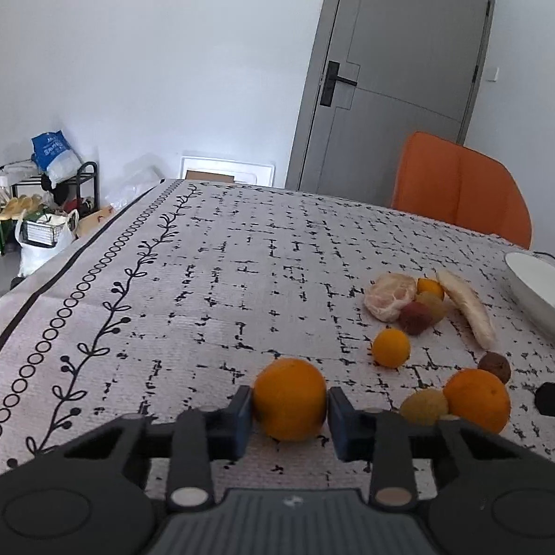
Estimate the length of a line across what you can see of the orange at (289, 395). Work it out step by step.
Real span ≈ 3.6 cm
Opposite edges: (289, 357), (289, 442)
Span in pixels = 442 - 357 = 85 px
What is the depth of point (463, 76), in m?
1.35
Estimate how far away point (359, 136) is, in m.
1.54
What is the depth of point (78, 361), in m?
0.17
